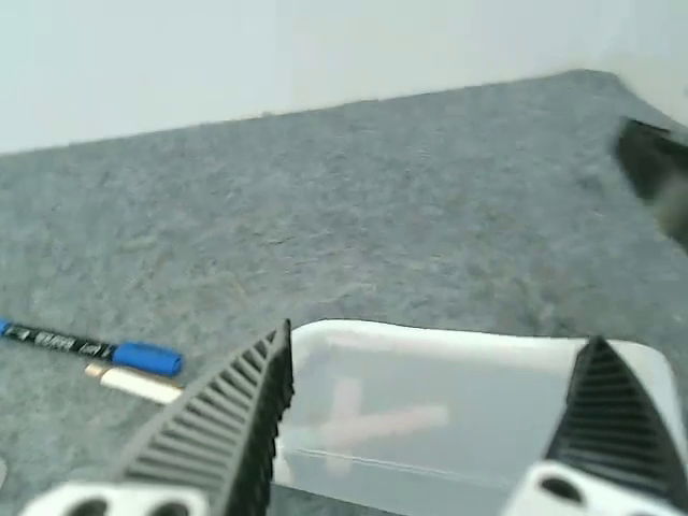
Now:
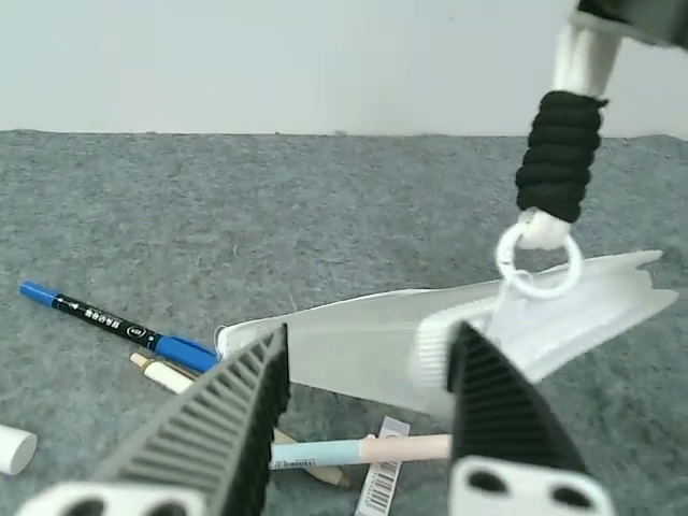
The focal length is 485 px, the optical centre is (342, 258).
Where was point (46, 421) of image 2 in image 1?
[12, 446]
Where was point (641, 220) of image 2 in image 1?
[564, 154]
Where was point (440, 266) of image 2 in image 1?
[379, 229]
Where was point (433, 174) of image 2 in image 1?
[363, 141]
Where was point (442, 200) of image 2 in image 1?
[374, 165]
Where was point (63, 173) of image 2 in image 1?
out of view
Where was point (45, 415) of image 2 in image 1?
[10, 440]
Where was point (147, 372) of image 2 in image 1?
[104, 380]
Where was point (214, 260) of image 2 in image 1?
[156, 261]
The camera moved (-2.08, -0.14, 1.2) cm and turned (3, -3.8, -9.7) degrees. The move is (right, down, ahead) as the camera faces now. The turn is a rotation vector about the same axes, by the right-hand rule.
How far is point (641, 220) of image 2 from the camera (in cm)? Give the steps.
Match in image 1: (564, 154)
Lens distortion: small
Without the rotation = (564, 154) rotated by (-3, 3.8, 9.7) degrees = (615, 220)
Parallax in x = 615 - 641 = -26 px
Pixels from centre = 615 - 342 = 273 px
Depth = (focal length * move right - pixels from centre * move ahead) / parallax = (485 * (-2.08) - 273 * 1.2) / (-26) = (-1008.8 - 327.6) / (-26) = -1336.4 / (-26) = 51.4 cm
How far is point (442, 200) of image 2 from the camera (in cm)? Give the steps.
Match in image 1: (374, 165)
Lens distortion: small
Without the rotation = (374, 165) rotated by (-3, 3.8, 9.7) degrees = (419, 200)
Parallax in x = 419 - 442 = -23 px
Pixels from centre = 419 - 342 = 77 px
Depth = (focal length * move right - pixels from centre * move ahead) / parallax = (485 * (-2.08) - 77 * 1.2) / (-23) = (-1008.8 - 92.4) / (-23) = -1101.2 / (-23) = 47.9 cm
